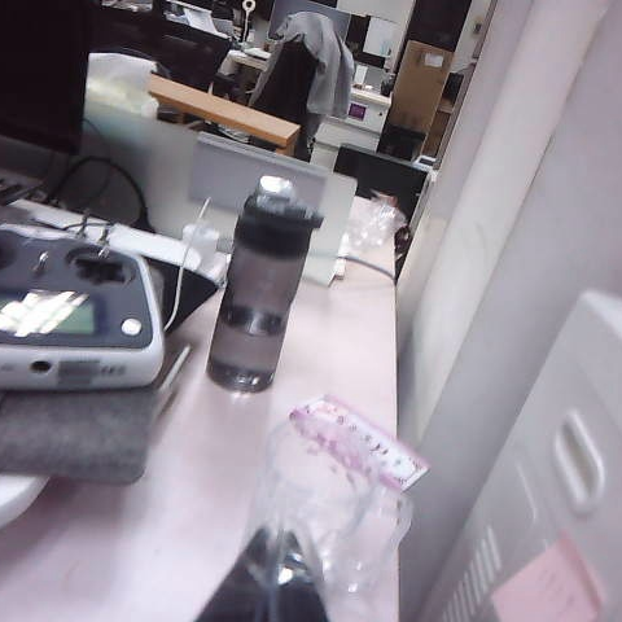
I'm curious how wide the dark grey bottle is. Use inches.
2.5 in
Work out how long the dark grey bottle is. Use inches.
8.1 in
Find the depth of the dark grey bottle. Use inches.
20.1 in
